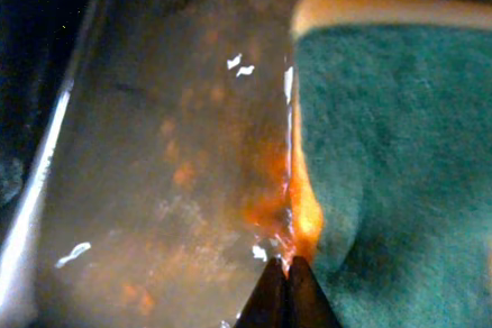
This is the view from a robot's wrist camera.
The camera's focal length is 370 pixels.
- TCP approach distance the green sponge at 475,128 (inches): 0.8
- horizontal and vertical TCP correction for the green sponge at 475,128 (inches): right by 2.0, then up by 1.3
